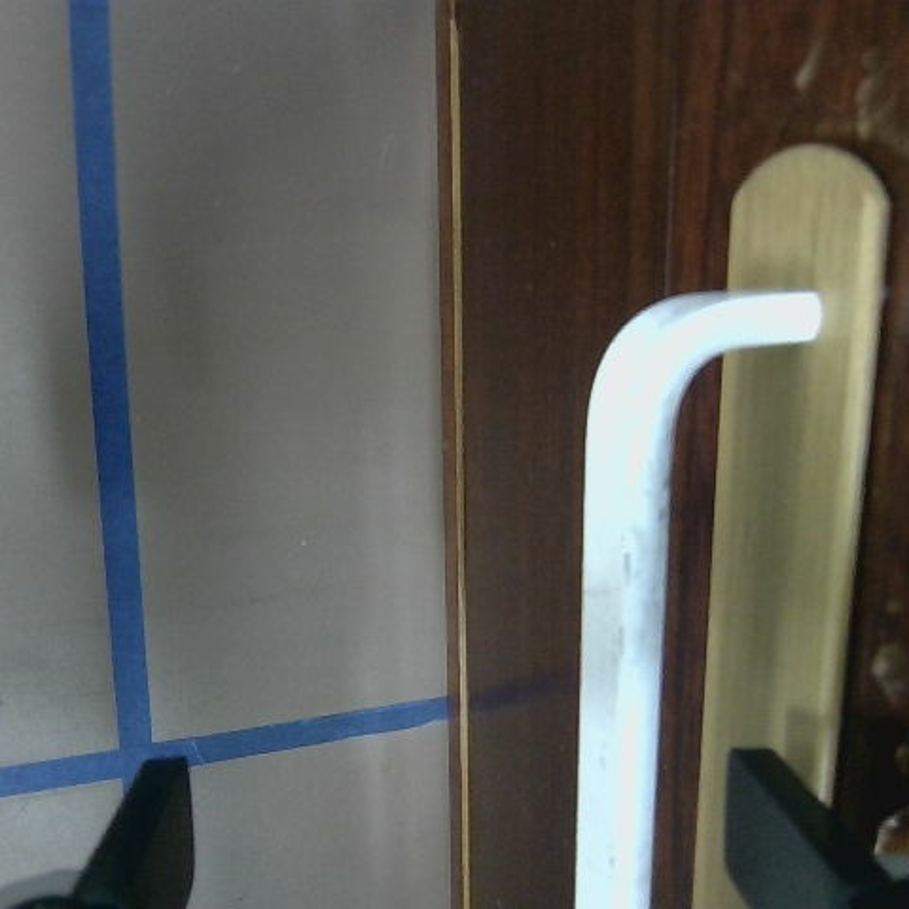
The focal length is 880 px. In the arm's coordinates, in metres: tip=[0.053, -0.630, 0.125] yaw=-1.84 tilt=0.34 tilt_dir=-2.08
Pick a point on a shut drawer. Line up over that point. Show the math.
Shut drawer: pixel (703, 188)
Spot straight below the gripper: (293, 567)
Error right in the picture ≈ 0.048 m
Error up in the picture ≈ 0.103 m
Picture right, in the arm's axes = (cos(yaw), sin(yaw)) = (cos(-1.84), sin(-1.84)) = (-0.266, -0.964)
Picture up, in the arm's axes = (-sin(yaw), cos(yaw)) = (0.964, -0.266)
Move = error right · picture right + error up · picture up = 0.048 · (-0.266, -0.964) + 0.103 · (0.964, -0.266) = (0.087, -0.074) m
Goal = tip + move = (0.053, -0.630) + (0.087, -0.074) = (0.140, -0.704) m
Length of the move = √(0.087² + (-0.074)²) = 0.114 m
Lined up before moving (within 0.02 m)? 0.114 ≥ 0.02, so no
